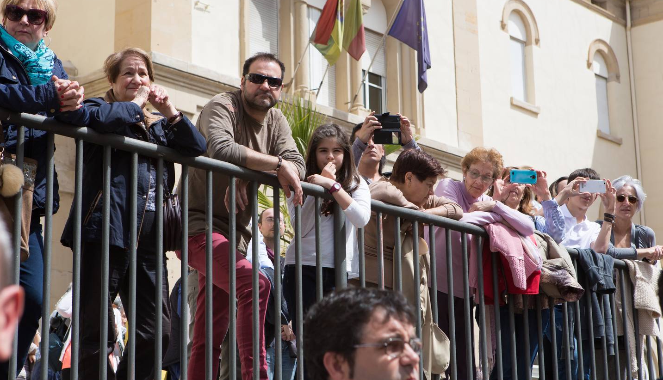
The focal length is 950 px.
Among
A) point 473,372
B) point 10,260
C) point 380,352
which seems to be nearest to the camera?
point 10,260

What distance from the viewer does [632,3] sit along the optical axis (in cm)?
2419

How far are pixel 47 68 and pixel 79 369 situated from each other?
145 centimetres

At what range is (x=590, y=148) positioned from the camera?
22.1 m

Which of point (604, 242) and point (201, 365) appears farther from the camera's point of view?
point (604, 242)

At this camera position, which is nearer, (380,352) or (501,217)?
(380,352)

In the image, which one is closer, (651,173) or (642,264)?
(642,264)

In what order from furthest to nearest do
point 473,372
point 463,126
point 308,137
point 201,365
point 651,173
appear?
point 651,173 → point 463,126 → point 308,137 → point 473,372 → point 201,365

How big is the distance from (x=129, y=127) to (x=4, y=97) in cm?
85

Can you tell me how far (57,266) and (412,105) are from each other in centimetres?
802

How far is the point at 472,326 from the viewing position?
6000 millimetres

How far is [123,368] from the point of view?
4596 millimetres

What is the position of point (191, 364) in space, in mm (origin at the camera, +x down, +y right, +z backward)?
(893, -716, -4833)

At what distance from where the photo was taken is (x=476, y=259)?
5.94 metres

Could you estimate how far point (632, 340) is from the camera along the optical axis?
22.7 feet

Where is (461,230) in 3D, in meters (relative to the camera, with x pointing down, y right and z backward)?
(0.25, 0.80, -5.85)

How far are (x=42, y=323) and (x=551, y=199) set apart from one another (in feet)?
14.4

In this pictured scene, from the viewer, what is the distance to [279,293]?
476 centimetres

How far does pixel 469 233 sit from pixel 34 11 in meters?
2.93

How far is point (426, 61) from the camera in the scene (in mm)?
15487

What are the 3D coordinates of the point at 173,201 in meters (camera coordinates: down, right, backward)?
(0.06, -0.78, -4.69)

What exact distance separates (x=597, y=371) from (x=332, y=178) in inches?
110

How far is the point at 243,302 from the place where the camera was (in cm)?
477
